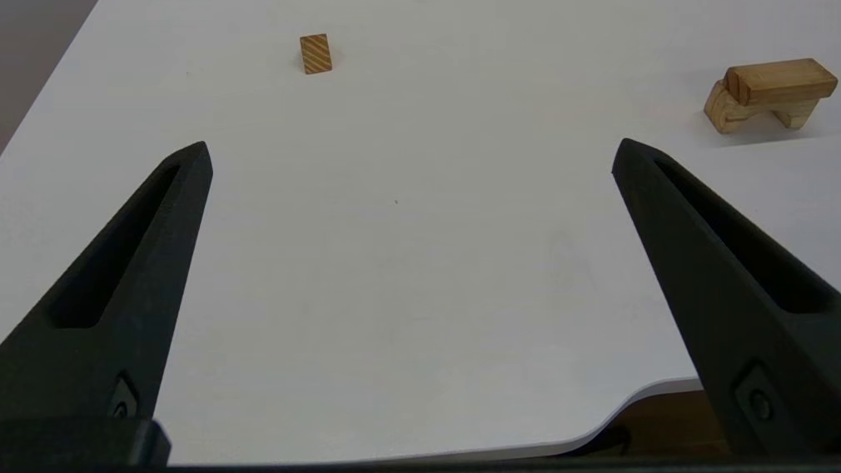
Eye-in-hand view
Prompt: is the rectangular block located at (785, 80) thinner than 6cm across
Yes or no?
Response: Yes.

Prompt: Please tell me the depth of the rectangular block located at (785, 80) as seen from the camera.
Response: Depth: 36.6cm.

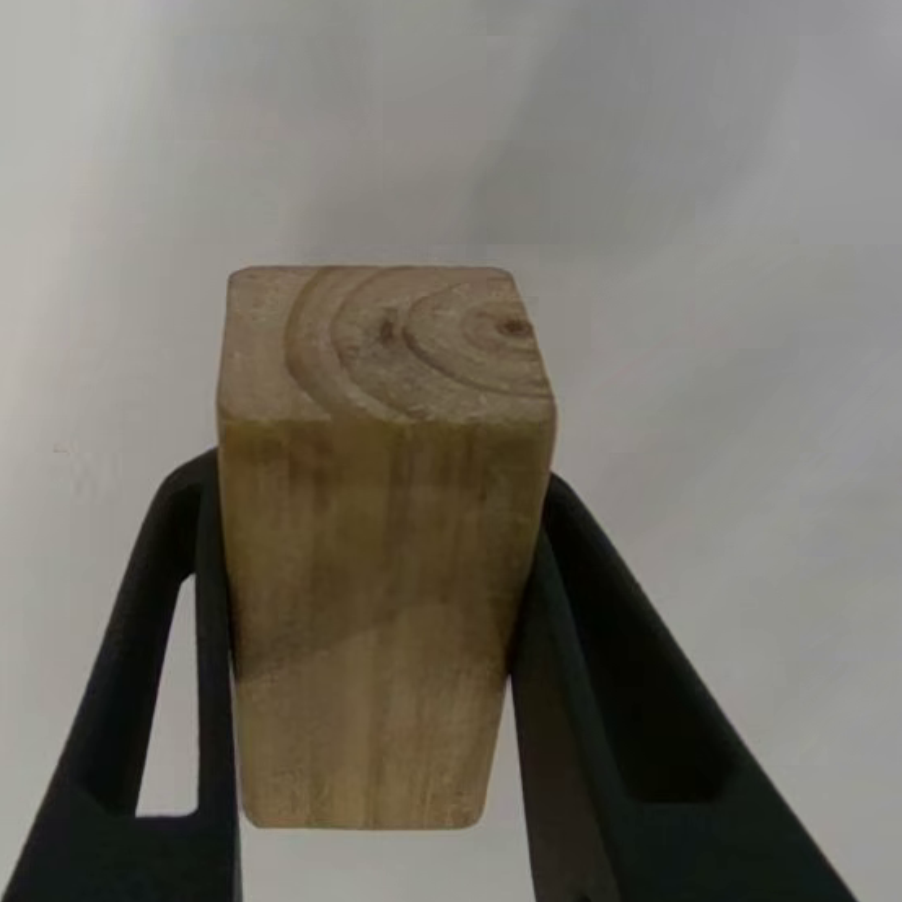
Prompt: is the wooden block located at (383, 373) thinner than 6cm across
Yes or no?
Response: Yes.

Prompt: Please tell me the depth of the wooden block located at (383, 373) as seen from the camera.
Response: Depth: 9.2cm.

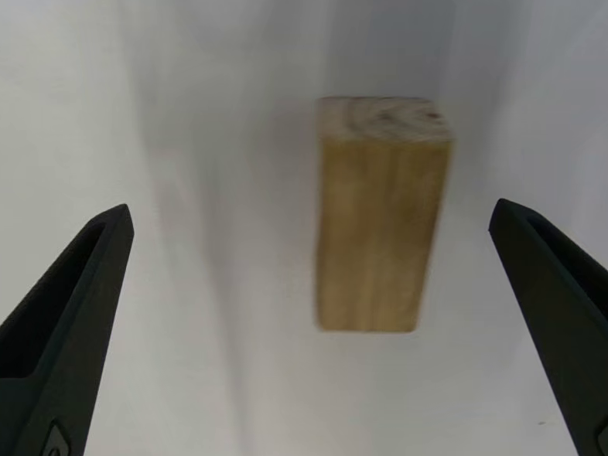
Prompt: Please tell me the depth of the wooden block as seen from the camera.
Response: Depth: 10.8cm.

